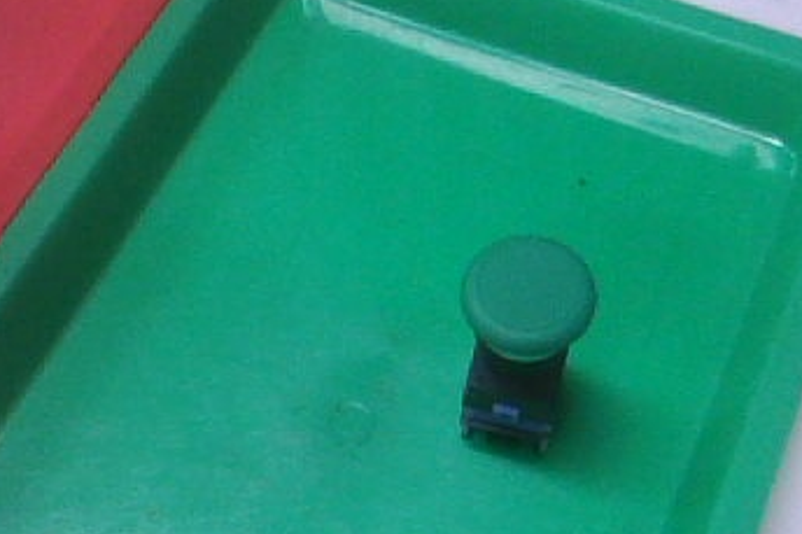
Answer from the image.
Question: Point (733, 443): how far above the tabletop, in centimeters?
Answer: 2.7 centimetres

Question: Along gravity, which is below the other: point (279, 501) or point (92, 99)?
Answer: point (279, 501)

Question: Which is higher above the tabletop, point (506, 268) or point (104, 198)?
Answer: point (506, 268)

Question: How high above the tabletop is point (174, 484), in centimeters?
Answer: 0.0 centimetres

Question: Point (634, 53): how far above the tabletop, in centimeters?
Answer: 1.9 centimetres

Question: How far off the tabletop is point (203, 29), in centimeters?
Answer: 2.2 centimetres

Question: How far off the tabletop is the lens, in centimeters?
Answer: 34.9 centimetres

